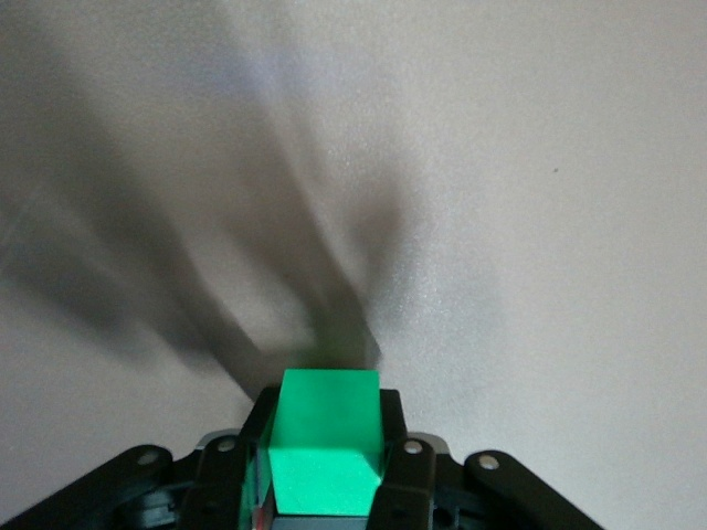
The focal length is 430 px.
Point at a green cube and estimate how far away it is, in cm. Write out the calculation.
Pixel: (326, 455)
Edge pixels: (270, 442), (383, 444)
Apparent span = √((383 - 270)² + (444 - 442)²) = 113 px
True span ≈ 3.3 cm
Distance from the camera = focal length · true span / apparent span = 430 · 3.3 / 113 = 12.6 cm
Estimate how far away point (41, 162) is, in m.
0.11
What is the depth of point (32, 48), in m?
0.10
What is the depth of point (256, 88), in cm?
10.5
